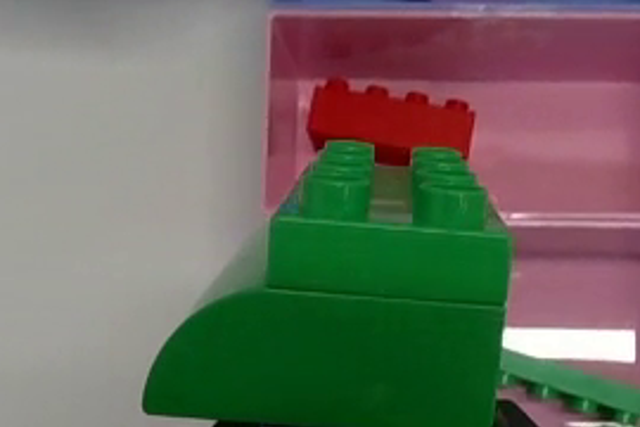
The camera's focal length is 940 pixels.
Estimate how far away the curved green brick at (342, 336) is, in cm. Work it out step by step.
Physical size ≈ 4.1 cm
Endpoints: (186, 321), (498, 351)
Size in the image = sqrt((498 - 186)^2 + (351 - 321)^2) = 313 px
Distance = focal length * physical size / size in the image = 940 * 4.1 / 313 = 12.3 cm
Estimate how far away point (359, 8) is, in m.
0.33
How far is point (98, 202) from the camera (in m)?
0.40
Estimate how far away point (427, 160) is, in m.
0.15
